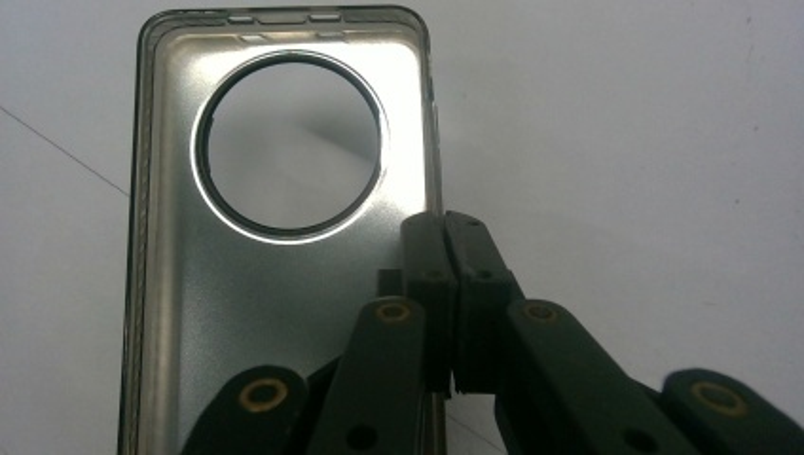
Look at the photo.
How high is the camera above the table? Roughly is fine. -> 14 cm
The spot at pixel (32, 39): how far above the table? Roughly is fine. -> 0 cm
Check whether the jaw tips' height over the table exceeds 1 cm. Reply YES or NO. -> YES
